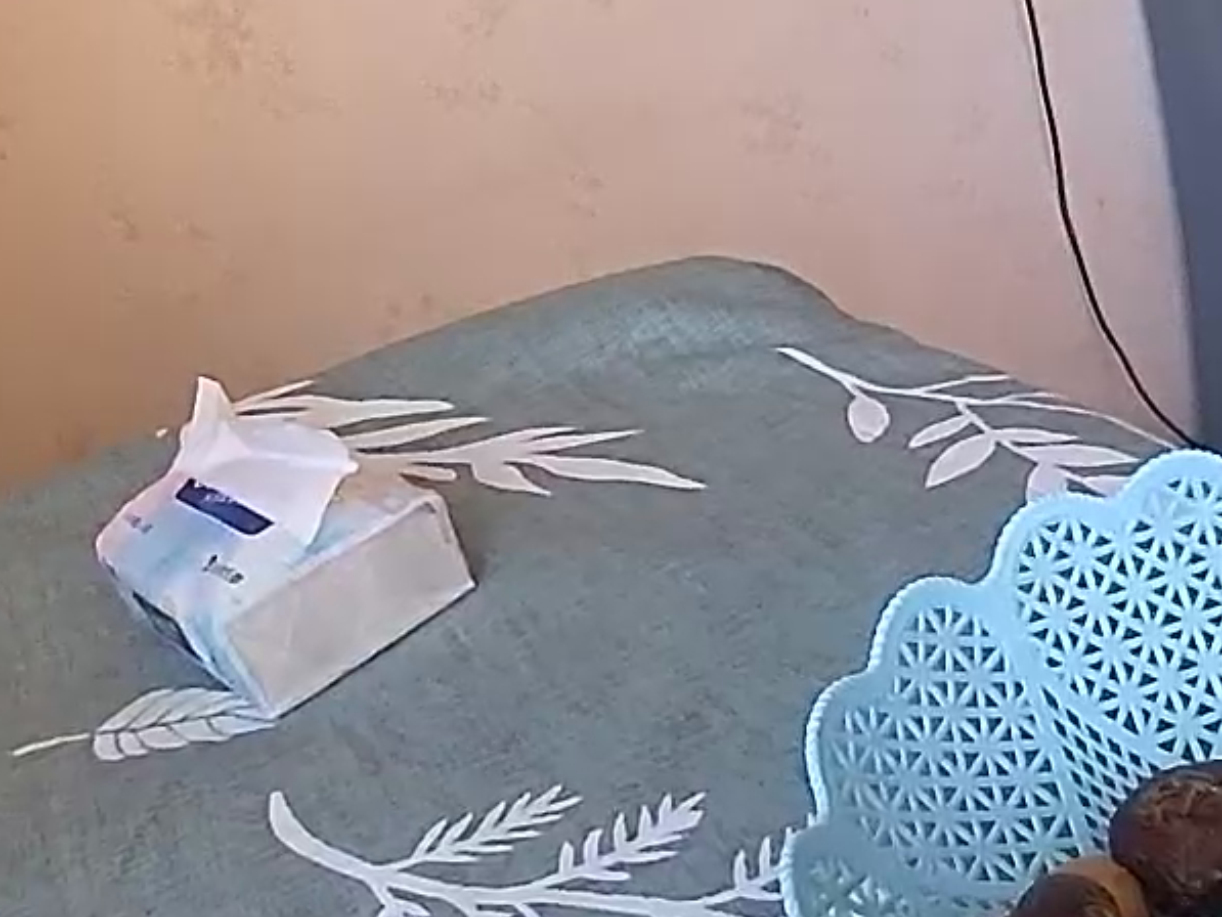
Do you think the tissue pack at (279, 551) is too wide for the gripper fingers if they open to 20 cm? (Y/N) N
To get the tissue pack to the horizontal middle of the wrist-camera image, which way does it need to be moved sideways? right
